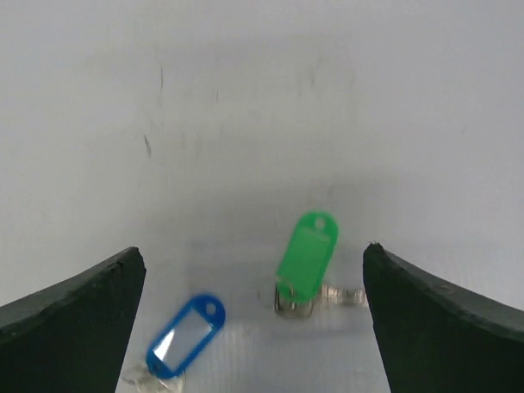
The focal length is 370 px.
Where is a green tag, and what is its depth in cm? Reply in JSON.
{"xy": [307, 258], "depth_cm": 18.5}
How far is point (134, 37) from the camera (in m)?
0.222
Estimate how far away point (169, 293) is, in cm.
19.4
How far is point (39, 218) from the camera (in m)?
0.209
